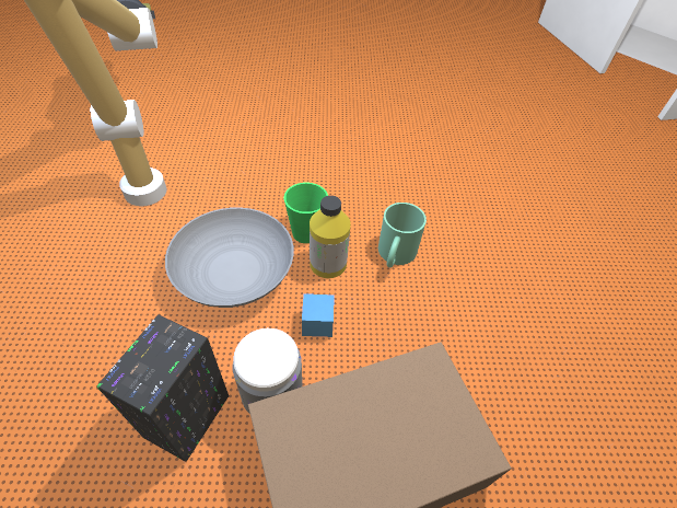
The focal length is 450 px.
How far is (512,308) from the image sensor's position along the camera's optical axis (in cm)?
71.5

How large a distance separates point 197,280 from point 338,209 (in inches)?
10.06

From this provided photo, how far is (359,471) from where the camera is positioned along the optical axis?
0.47m

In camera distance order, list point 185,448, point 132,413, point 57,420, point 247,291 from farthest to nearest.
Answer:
point 247,291, point 57,420, point 185,448, point 132,413

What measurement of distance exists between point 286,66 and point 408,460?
1.00 metres

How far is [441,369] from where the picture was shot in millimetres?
546

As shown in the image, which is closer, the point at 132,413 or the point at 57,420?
the point at 132,413

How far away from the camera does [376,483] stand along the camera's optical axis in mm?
463

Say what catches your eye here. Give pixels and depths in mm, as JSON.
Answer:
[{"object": "bowl", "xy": [229, 257], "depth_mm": 748}, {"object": "jar", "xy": [266, 366], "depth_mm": 518}, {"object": "box", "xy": [376, 440], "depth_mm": 490}]

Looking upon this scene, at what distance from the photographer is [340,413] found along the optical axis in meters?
0.51

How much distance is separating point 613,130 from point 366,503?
3.273ft

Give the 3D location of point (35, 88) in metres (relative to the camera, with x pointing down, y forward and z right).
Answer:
(-0.385, 1.041, -0.703)

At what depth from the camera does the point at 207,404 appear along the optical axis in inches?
21.43

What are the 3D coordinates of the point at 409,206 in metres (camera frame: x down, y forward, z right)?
(-0.078, 0.740, 0.117)

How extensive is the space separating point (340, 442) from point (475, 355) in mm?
269

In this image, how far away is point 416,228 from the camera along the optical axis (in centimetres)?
76.1

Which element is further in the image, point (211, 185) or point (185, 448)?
point (211, 185)

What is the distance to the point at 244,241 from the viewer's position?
0.77 m
